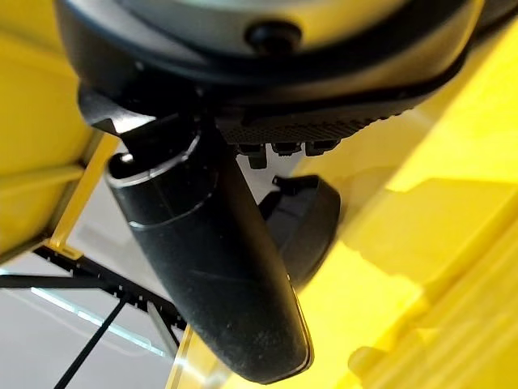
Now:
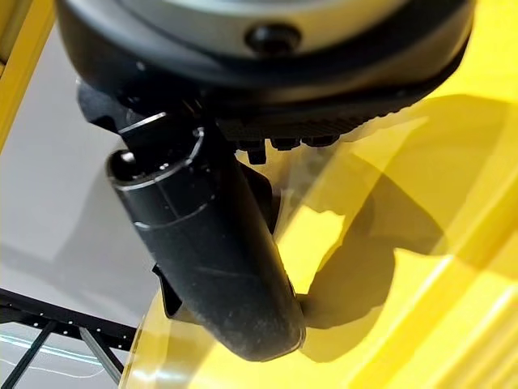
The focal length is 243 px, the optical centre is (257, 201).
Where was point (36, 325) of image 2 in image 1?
[115, 295]
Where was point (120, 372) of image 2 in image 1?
[176, 345]
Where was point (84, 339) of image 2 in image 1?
[149, 313]
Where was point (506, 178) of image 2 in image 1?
[502, 200]
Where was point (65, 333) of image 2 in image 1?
[135, 305]
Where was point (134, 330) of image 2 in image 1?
hidden
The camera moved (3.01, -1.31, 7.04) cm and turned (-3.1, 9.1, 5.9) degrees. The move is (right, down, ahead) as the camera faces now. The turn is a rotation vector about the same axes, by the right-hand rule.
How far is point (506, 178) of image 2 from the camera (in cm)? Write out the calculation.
In image 1: (502, 200)
Lens distortion: small
Without the rotation = (502, 200) rotated by (3.1, -9.1, -5.9) degrees = (433, 168)
Shift in x = 433 - 506 = -73 px
Pixels from centre = 433 - 257 = 176 px
Depth = (focal length * move right - pixels from centre * move ahead) / shift = (243 * 3.01 - 176 * 7.04) / (-73) = (731.43 - 1239.04) / (-73) = -507.61 / (-73) = 7.0 cm
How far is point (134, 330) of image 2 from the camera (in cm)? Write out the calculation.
In image 1: hidden, so can't triangulate
Depth by eye: about 59.5 cm
